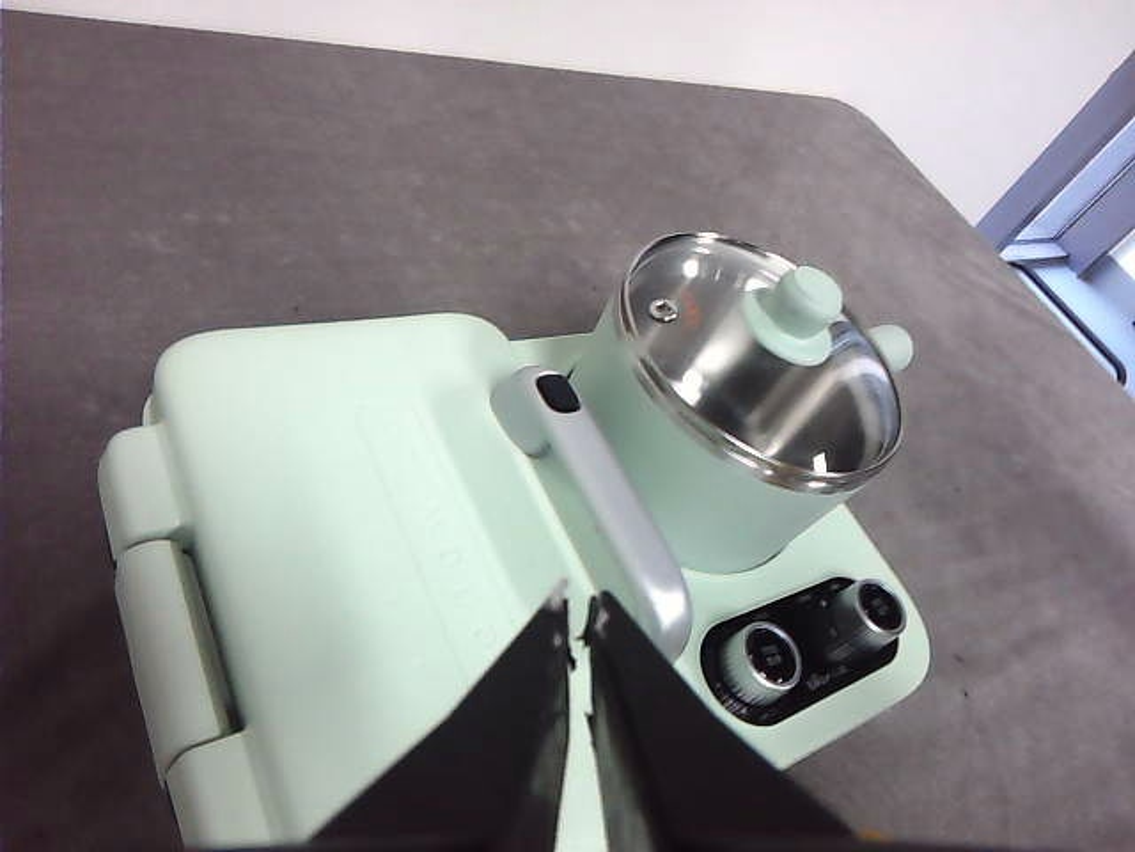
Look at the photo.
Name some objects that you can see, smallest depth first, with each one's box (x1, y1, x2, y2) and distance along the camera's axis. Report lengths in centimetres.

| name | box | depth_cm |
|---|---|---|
| mint green electric griddle | [99, 314, 929, 850] | 30.6 |
| mint green pot | [571, 234, 910, 573] | 36.0 |

